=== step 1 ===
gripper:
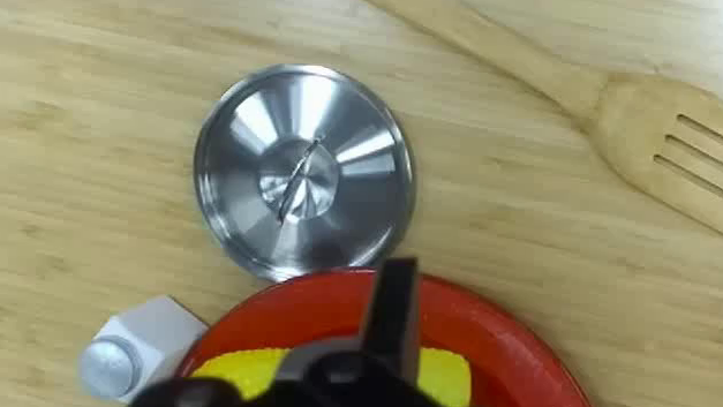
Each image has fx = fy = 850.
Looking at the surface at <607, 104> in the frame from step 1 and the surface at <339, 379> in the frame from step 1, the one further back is the surface at <607, 104> in the frame from step 1.
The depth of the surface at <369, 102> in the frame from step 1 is 444 millimetres.
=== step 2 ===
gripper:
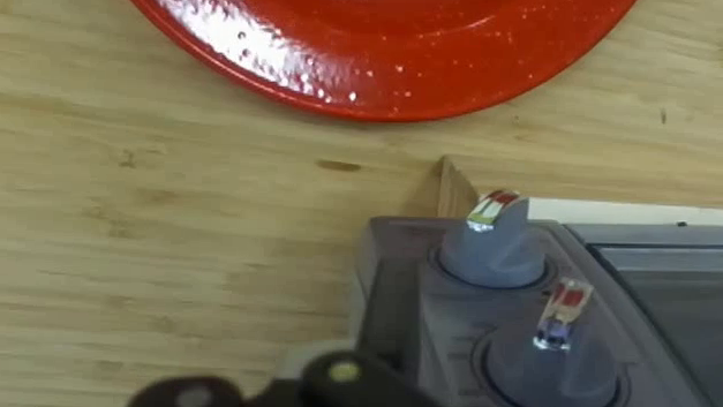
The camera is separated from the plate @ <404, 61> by 352 millimetres.
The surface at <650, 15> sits 373 millimetres from the camera.
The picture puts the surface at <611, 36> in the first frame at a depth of 414 millimetres.
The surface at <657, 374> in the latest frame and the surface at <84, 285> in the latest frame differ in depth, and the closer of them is the surface at <657, 374> in the latest frame.
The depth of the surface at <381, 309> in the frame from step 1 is 138 millimetres.
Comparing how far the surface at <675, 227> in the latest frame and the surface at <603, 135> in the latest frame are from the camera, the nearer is the surface at <675, 227> in the latest frame.
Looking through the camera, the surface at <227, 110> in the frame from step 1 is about 465 millimetres away.
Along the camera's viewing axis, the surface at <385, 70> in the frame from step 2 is 351 millimetres out.
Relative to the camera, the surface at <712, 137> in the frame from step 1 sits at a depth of 403 millimetres.
